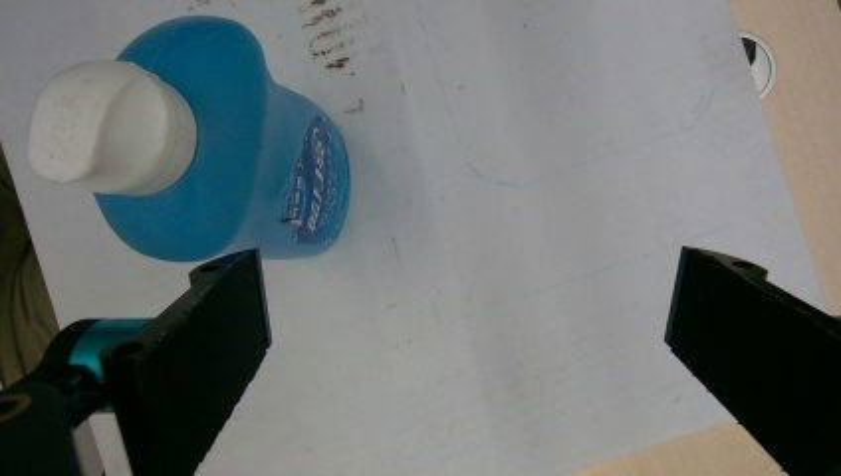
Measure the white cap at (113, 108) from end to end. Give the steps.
Real span ≈ 3.1 cm
Edge pixels: (113, 60), (113, 193)
Span in the image = 193 − 60 = 133 px
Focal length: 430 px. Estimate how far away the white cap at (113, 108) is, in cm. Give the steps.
Distance = focal length × real span / span in the image = 430 × 3.1 / 133 = 10.0 cm
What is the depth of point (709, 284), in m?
0.085
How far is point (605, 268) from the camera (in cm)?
28.9
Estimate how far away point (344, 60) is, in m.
0.291
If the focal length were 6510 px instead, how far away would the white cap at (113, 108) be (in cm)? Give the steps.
Distance = focal length × real span / span in the image = 6510 × 3.1 / 133 = 151.7 cm
